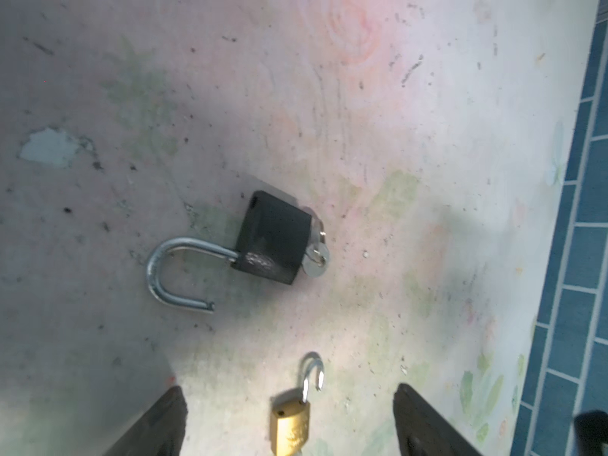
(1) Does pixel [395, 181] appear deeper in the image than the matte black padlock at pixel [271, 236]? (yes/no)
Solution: Yes
